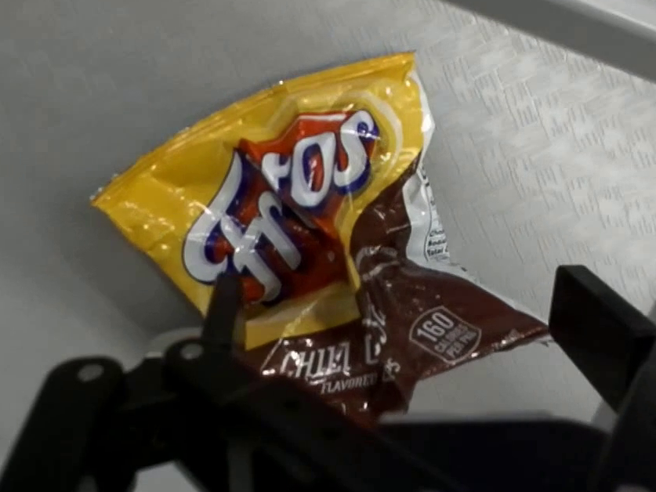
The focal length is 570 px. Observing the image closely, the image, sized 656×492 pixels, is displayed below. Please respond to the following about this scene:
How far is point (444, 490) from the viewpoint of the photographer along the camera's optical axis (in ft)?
0.24

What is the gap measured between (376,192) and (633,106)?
0.325 ft

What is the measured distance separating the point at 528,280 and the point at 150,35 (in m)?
0.17

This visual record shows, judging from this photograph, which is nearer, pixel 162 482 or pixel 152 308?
pixel 152 308

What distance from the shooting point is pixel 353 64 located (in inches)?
7.64

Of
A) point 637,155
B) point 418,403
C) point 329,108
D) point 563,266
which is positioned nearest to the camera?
point 563,266

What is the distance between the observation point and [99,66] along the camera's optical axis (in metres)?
0.20

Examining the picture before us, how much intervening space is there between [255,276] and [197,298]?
21 mm

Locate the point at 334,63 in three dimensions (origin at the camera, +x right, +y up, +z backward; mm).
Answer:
(2, 65, -200)

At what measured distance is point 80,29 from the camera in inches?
7.58

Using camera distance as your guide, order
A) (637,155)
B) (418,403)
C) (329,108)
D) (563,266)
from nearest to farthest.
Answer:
1. (563,266)
2. (329,108)
3. (637,155)
4. (418,403)

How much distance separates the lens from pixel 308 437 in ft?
0.27

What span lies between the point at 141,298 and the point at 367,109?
4.44 inches

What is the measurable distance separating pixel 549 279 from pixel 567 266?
2.84 inches

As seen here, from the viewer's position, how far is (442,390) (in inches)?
9.30

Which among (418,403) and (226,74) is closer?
(226,74)

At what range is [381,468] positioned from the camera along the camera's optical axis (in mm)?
77

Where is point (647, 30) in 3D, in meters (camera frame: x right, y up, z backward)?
(0.102, 0.069, -0.188)

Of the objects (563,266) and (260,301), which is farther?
(260,301)

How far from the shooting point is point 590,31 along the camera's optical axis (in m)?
0.19

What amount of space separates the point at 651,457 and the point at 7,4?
219 mm

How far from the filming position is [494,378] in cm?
23.6

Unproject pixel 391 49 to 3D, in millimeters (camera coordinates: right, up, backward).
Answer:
(22, 69, -200)
